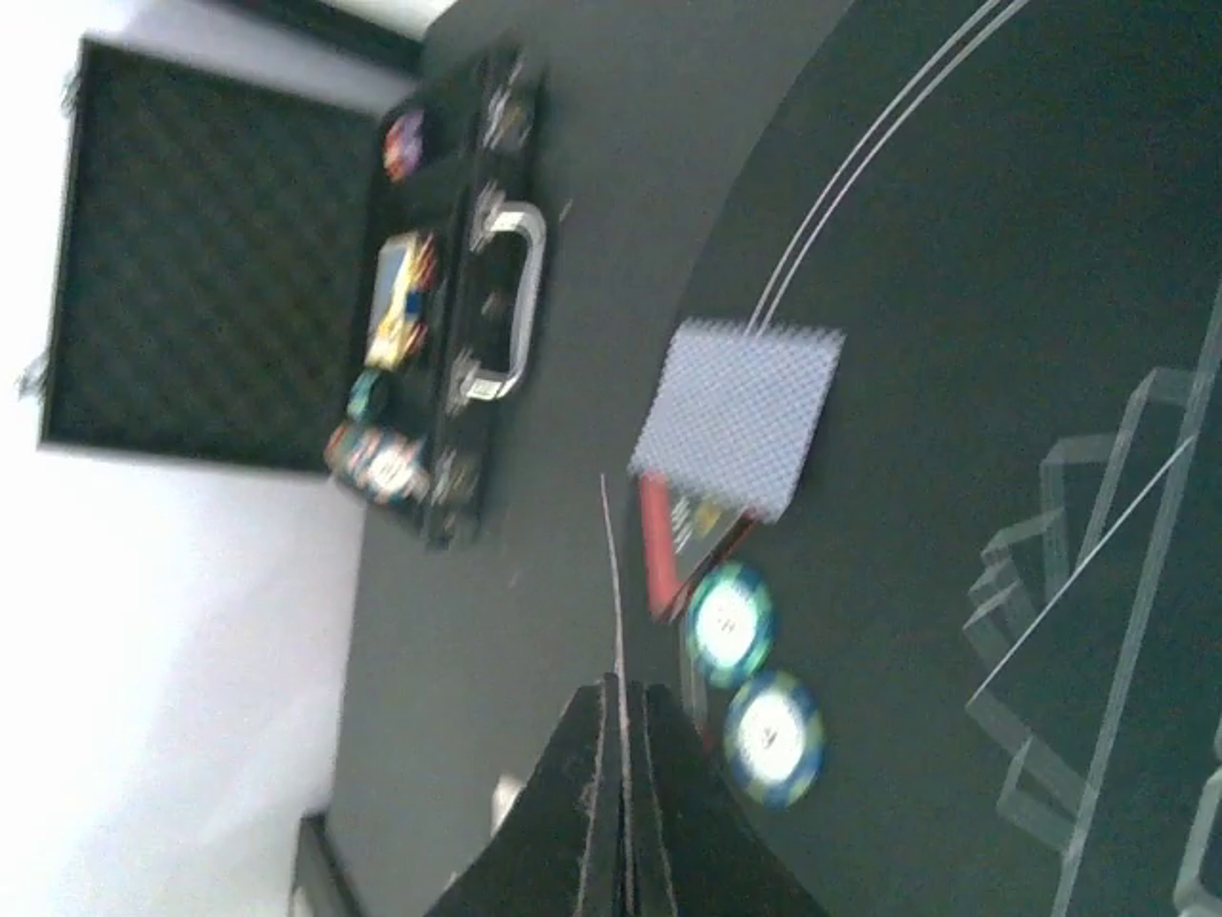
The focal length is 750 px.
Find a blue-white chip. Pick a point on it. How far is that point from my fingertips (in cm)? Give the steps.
Where the fingertips would meet: pixel (624, 721), depth ≈ 9.6 cm
Blue-white chip: pixel (774, 736), depth ≈ 25.3 cm
Ahead = object depth − fingertip depth = 25.3 − 9.6 = 15.7 cm
Right of the fingertips ≈ 5.5 cm
Down from the fingertips ≈ 6.0 cm
Distance = √(ahead² + right² + down²) = √(15.7² + 5.5² + 6.0²) = 17.7 cm
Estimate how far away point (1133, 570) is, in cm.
17.3
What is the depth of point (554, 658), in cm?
37.8
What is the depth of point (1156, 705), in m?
0.168
